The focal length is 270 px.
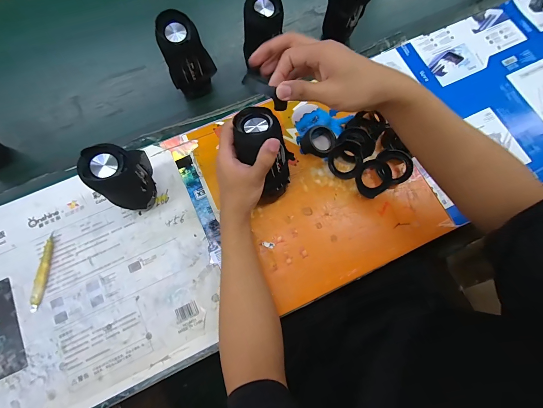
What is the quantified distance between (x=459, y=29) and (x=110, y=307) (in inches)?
34.55

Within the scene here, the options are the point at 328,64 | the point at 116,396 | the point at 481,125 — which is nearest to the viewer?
the point at 328,64

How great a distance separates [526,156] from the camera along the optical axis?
514 mm

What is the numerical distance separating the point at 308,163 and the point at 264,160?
17.7cm

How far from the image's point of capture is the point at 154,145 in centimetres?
51.3

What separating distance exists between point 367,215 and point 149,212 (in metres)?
0.39

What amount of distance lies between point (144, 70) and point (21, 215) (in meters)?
0.36

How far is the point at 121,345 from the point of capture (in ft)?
1.40

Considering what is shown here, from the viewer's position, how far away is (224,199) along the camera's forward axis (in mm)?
393

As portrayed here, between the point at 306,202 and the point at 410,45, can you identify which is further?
the point at 410,45

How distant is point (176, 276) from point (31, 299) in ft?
0.76

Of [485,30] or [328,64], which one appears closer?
[328,64]

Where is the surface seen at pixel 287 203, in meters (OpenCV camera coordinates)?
(0.028, -0.002, 0.486)

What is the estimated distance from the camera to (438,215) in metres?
0.49

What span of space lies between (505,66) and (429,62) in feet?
0.53

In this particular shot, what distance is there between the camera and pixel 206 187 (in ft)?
1.61

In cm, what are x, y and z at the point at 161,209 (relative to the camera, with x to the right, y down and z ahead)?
(-19.6, 1.0, 48.3)

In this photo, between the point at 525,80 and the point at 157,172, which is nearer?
the point at 157,172

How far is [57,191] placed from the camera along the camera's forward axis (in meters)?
0.48

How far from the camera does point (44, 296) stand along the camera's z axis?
440mm

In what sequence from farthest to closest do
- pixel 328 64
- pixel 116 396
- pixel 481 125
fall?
pixel 481 125
pixel 116 396
pixel 328 64

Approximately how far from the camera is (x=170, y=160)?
0.50 meters

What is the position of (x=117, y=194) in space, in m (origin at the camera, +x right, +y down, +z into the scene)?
(-0.218, -0.013, 0.384)
